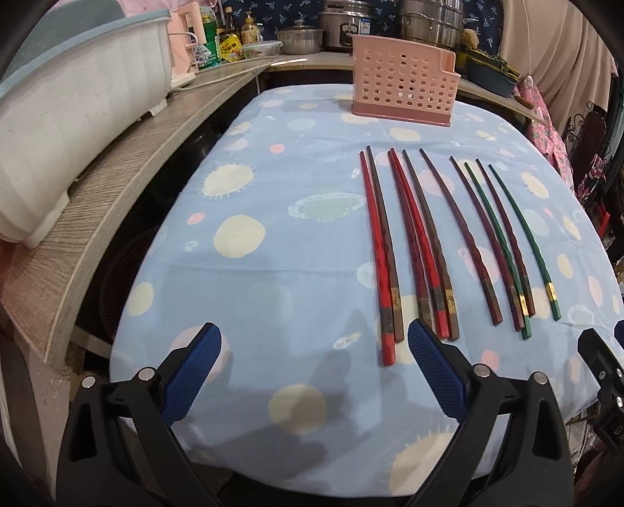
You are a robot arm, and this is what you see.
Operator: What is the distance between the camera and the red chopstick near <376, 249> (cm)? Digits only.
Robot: 19
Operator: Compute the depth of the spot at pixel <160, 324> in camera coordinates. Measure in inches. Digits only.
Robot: 6
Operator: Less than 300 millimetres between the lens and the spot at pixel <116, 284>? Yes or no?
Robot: no
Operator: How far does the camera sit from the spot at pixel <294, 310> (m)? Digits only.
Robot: 0.16
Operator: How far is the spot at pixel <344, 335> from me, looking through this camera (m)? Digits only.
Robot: 0.15
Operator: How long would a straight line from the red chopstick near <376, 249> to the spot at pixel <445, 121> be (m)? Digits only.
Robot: 0.34
